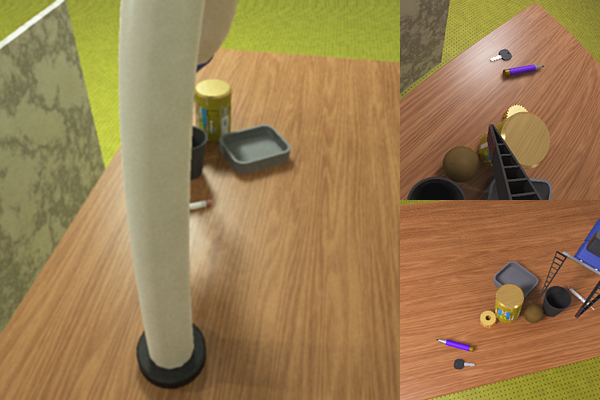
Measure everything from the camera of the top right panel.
<question>Out of the marker at (520, 69) and the can at (521, 140), which one is the farther away? Return JSON.</question>
<answer>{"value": "marker"}</answer>
<question>Which is further off, the key at (503, 55) or the ball at (461, 164)? Return JSON.</question>
<answer>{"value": "key"}</answer>
<question>Distance of the spot at pixel (456, 7) from the lens (metres)? Roughly is fine. Return JSON.</question>
<answer>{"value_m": 1.51}</answer>
<question>How far into the scene is the spot at pixel (543, 88), counting from the camera (metres)? Roughly is fine. Return JSON.</question>
<answer>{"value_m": 0.41}</answer>
<question>How far apart, point to point, are the marker at (520, 69) and the key at (503, 55) (metres)? Roughly is fine. Return JSON.</question>
<answer>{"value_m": 0.05}</answer>
